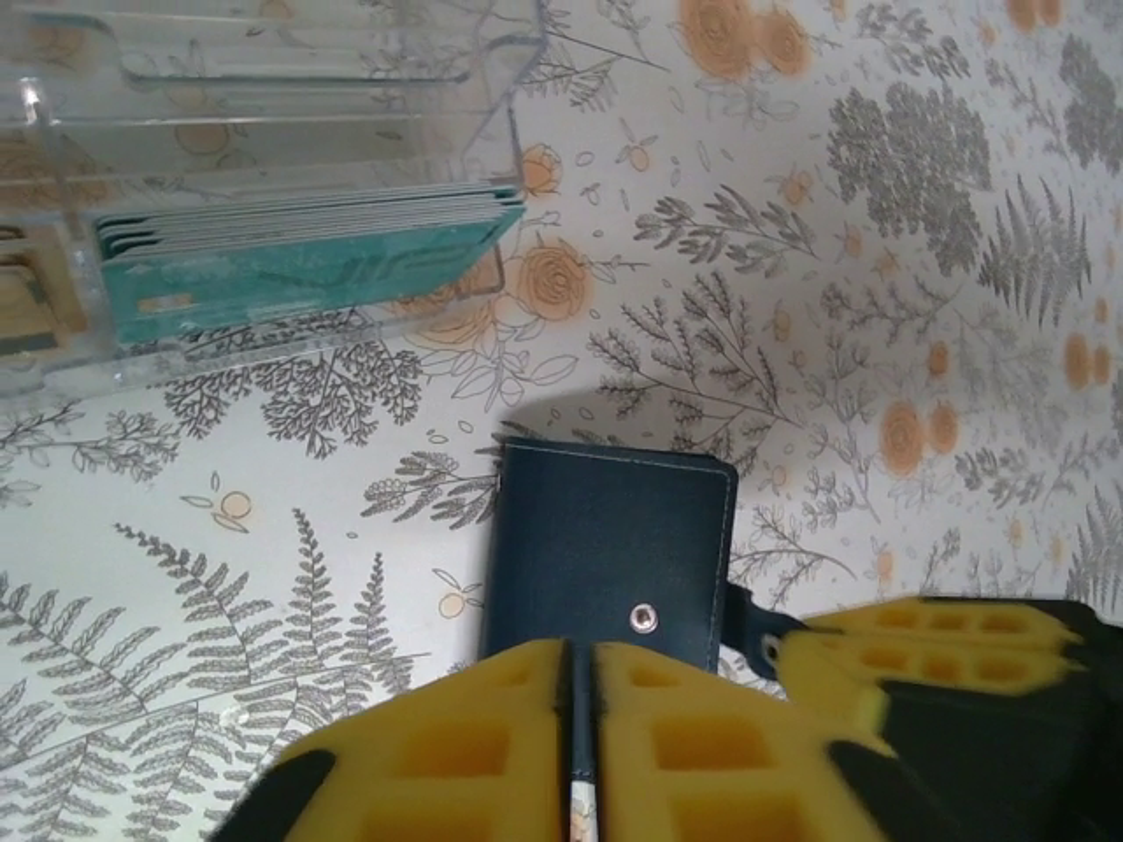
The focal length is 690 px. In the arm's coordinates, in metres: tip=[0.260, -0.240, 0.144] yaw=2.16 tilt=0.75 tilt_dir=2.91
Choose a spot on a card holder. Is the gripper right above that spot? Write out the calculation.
Card holder: at (613, 542)
Spot straight below the gripper: (330, 553)
Gap right in the image ~ 0.075 m
Gap up in the image ~ 0.000 m
Image right, in the arm's axes = (cos(yaw), sin(yaw)) = (cos(2.16), sin(2.16)) = (-0.556, 0.831)
Image up, in the arm's axes = (-sin(yaw), cos(yaw)) = (-0.831, -0.556)
Move = gap right * image right + gap up * image up = 0.075 * (-0.556, 0.831) + 0.000 * (-0.831, -0.556) = (-0.042, 0.062) m
New position = tip + move = (0.260, -0.240) + (-0.042, 0.062) = (0.218, -0.178) m
Distance to move = sqrt((-0.042)**2 + 0.062**2) = 0.075 m
Lined up (within 0.02 m)? 0.075 >= 0.02, so no
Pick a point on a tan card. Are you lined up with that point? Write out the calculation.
Tan card: at (35, 299)
Spot straight below the gripper: (330, 553)
Gap right in the image ~ -0.069 m
Gap up in the image ~ 0.064 m
Image right, in the arm's axes = (cos(yaw), sin(yaw)) = (cos(2.16), sin(2.16)) = (-0.556, 0.831)
Image up, in the arm's axes = (-sin(yaw), cos(yaw)) = (-0.831, -0.556)
Move = gap right * image right + gap up * image up = -0.069 * (-0.556, 0.831) + 0.064 * (-0.831, -0.556) = (-0.015, -0.093) m
New position = tip + move = (0.260, -0.240) + (-0.015, -0.093) = (0.245, -0.333) m
Distance to move = sqrt((-0.015)**2 + (-0.093)**2) = 0.094 m
Lined up (within 0.02 m)? 0.094 >= 0.02, so no
